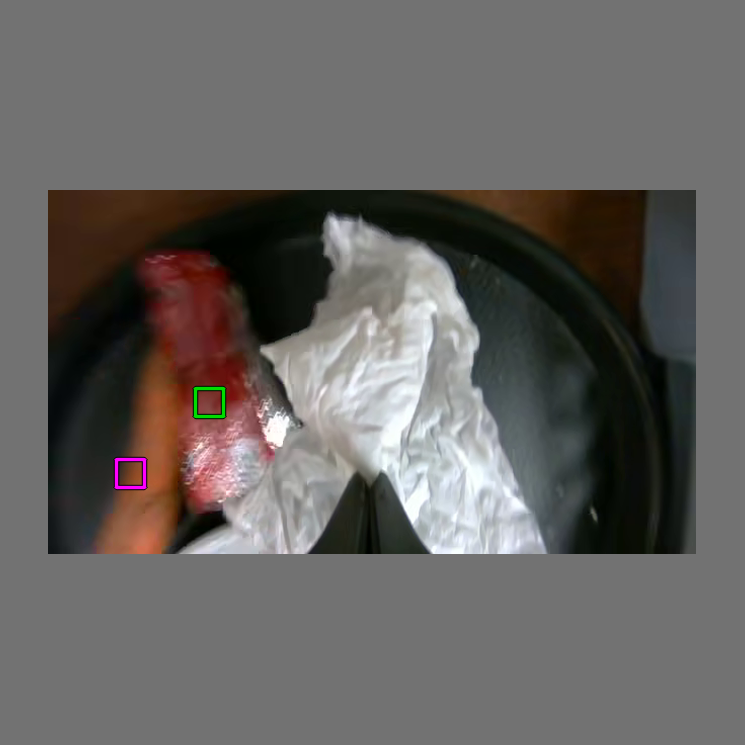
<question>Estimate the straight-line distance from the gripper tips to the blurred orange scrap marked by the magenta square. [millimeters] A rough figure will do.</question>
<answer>Estimated at 129 mm.</answer>
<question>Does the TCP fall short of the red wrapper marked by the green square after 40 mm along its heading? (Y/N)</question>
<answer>Y.</answer>
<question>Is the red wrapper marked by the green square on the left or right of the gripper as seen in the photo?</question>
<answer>That's left.</answer>
